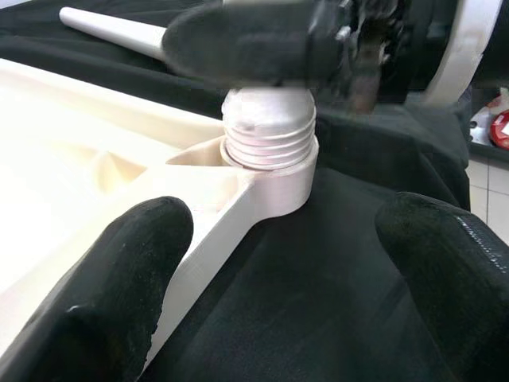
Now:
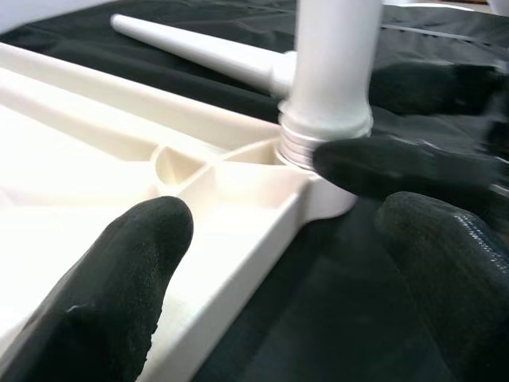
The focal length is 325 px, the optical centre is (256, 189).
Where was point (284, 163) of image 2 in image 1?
[228, 163]
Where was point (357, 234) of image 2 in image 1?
[305, 231]
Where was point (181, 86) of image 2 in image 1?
[131, 83]
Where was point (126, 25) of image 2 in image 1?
[75, 18]
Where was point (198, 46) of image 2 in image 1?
[149, 39]
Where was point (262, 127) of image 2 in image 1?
[207, 125]
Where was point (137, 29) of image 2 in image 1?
[86, 21]
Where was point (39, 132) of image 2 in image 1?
out of view
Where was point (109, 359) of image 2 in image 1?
on the gripper
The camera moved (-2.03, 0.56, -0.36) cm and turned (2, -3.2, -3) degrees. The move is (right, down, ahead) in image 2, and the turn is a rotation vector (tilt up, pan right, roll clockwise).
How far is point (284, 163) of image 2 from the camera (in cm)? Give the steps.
Same point in image 1: (228, 163)
Lens distortion: small
Corrected for the turn = (228, 163) rotated by (-2, 3.2, 3) degrees = (247, 174)
Parallax in x = 247 - 284 = -37 px
Pixels from centre = 247 - 256 = -9 px
Depth = (focal length * move right - pixels from centre * move ahead) / parallax = (325 * (-2.03) - (-9) * (-0.36)) / (-37) = (-659.75 - 3.24) / (-37) = -662.99 / (-37) = 17.9 cm
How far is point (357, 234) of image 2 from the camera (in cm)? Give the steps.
Same point in image 1: (305, 231)
Lens distortion: small
Corrected for the turn = (305, 231) rotated by (-2, 3.2, 3) degrees = (321, 246)
Parallax in x = 321 - 357 = -36 px
Pixels from centre = 321 - 256 = 65 px
Depth = (focal length * move right - pixels from centre * move ahead) / parallax = (325 * (-2.03) - 65 * (-0.36)) / (-36) = (-659.75 - (-23.4)) / (-36) = -636.35 / (-36) = 17.7 cm
